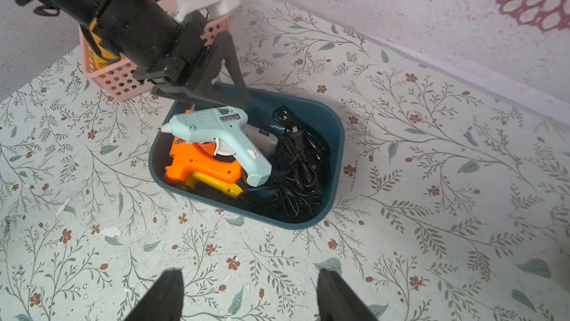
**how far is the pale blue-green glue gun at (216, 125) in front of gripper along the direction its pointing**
Something like 22.0 cm.

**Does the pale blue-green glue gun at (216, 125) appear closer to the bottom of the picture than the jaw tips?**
No.

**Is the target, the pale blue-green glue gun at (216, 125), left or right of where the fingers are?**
That's left.

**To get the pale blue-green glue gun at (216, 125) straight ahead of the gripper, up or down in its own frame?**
You'd move down.

